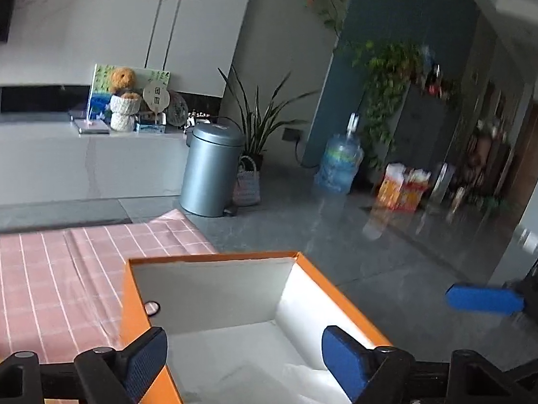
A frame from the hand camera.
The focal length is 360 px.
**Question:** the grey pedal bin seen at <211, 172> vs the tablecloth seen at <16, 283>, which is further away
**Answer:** grey pedal bin

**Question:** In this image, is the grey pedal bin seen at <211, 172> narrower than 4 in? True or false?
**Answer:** False

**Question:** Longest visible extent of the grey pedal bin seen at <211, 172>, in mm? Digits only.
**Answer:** 428

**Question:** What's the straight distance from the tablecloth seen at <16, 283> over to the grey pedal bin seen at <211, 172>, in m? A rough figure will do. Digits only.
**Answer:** 1.22

